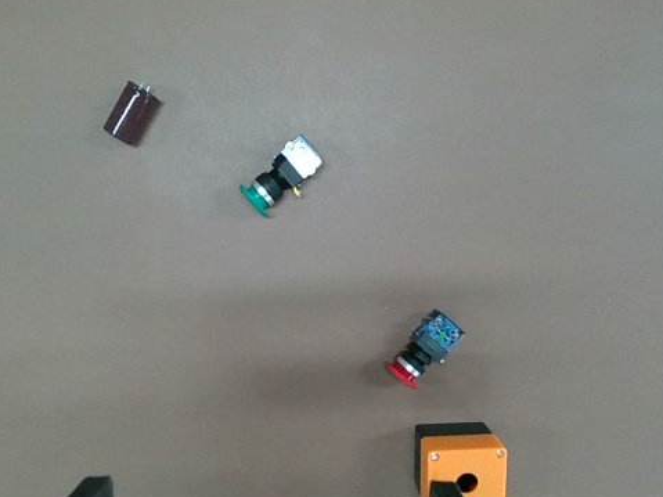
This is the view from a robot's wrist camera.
[INFO] the small dark capacitor seen at <136, 107> span: 5.4 cm
[INFO] the small dark capacitor seen at <136, 107> distance from viewpoint: 48.8 cm
